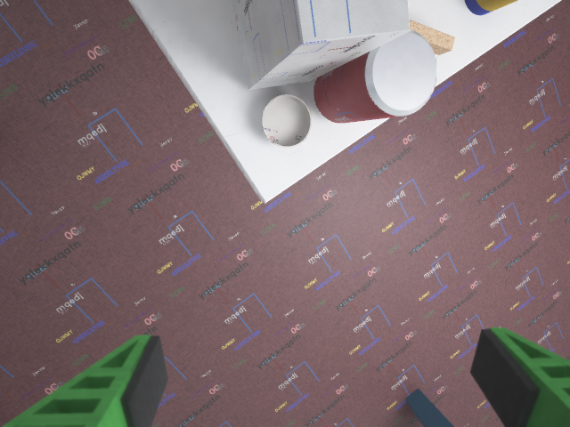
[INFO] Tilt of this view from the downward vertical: 20 degrees
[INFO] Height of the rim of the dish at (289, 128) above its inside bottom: 1.0 centimeters
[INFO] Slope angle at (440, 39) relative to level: 1 degree
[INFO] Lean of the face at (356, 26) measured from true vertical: 90 degrees
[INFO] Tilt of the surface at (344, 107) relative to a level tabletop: 90 degrees
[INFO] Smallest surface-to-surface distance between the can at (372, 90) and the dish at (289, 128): 1.3 centimeters
